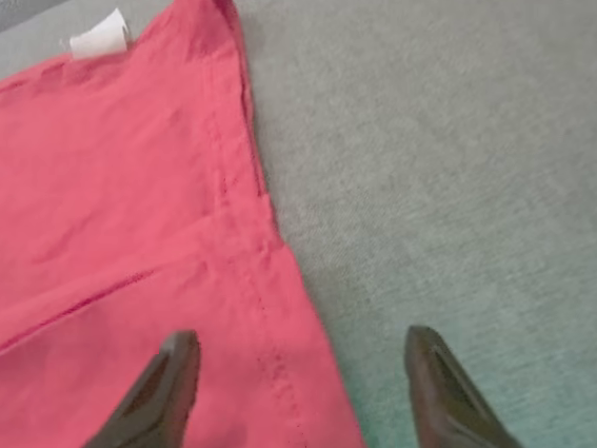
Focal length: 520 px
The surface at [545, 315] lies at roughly 0.14 m from the camera.
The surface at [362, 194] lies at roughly 0.17 m from the camera.
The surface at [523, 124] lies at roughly 0.18 m from the camera.
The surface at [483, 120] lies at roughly 0.18 m from the camera.
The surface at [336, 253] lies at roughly 0.16 m from the camera.
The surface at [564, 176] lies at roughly 0.16 m from the camera.
